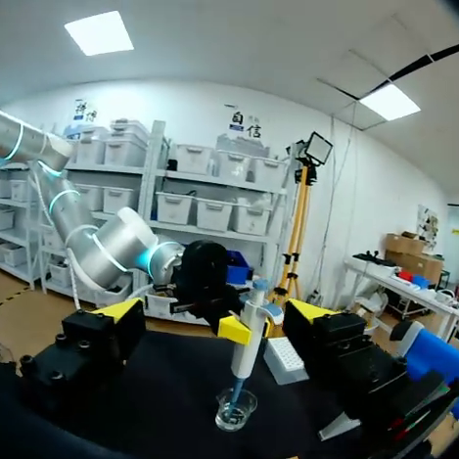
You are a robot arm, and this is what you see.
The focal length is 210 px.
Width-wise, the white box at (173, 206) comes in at 25cm.
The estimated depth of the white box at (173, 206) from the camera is 157cm.
